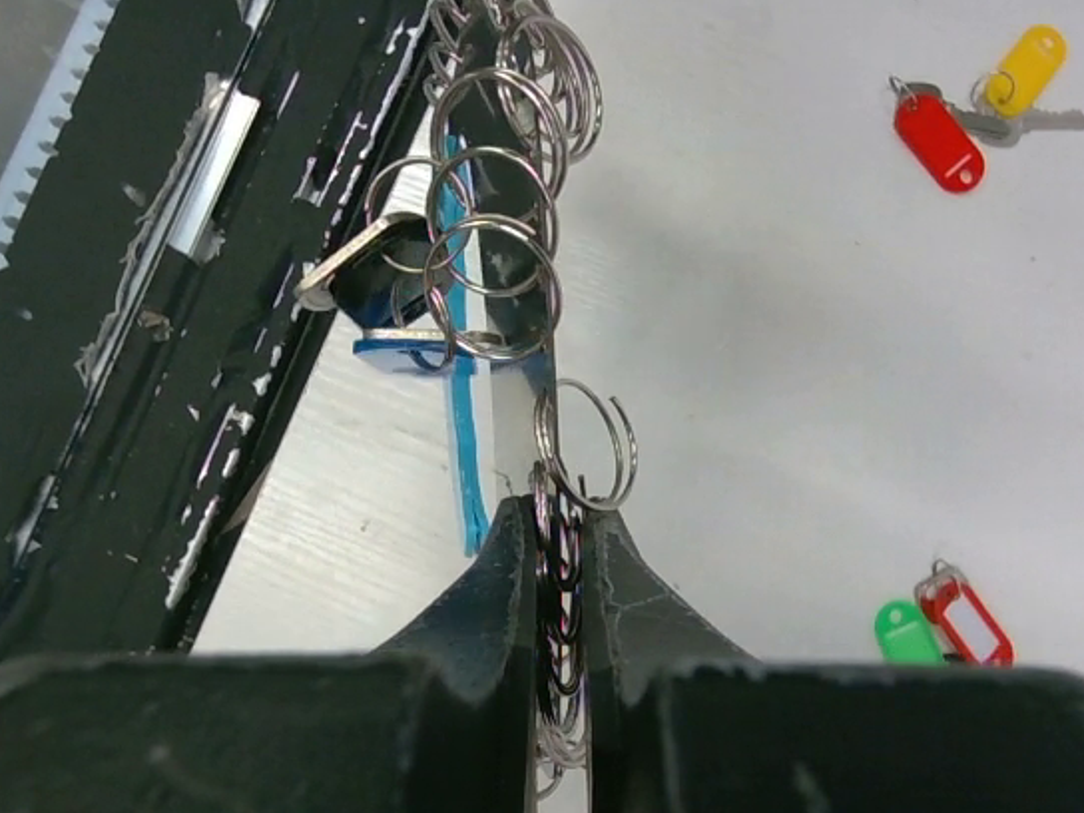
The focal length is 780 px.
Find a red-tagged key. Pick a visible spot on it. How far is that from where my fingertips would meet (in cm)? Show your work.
Where the fingertips would meet: at (566, 513), depth ≈ 14.9 cm
Red-tagged key: at (927, 124), depth ≈ 33.5 cm
Forward = object depth - fingertip depth = 33.5 - 14.9 = 18.6 cm
Right of the fingertips ≈ 15.5 cm
Down from the fingertips ≈ -14.7 cm
Distance = √(forward² + right² + down²) = √(18.6² + 15.5² + (-14.7)²) = 28.3 cm
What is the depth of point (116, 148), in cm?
30.7
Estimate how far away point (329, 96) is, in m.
0.317
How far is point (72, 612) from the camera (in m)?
0.301
